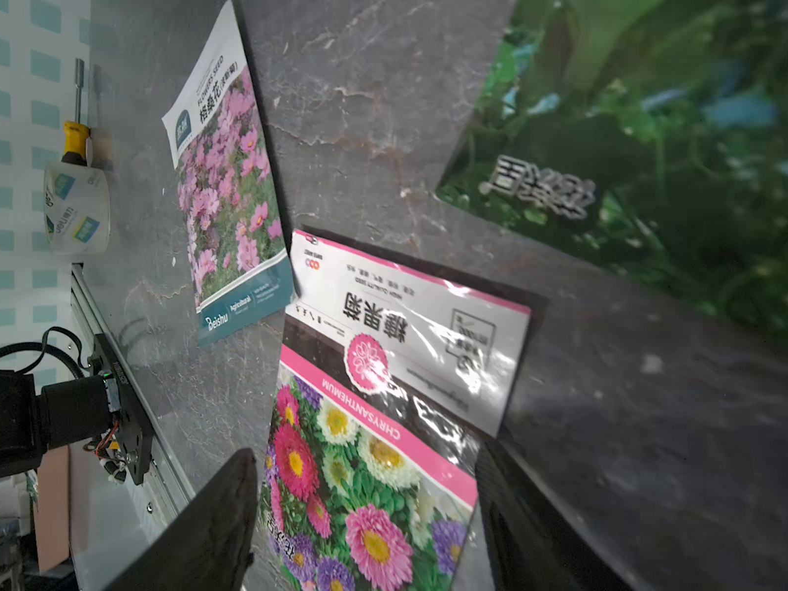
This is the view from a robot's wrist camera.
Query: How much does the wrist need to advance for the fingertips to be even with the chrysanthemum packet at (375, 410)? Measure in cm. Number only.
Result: 4.1
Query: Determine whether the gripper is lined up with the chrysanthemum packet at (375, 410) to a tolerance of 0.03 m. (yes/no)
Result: Yes
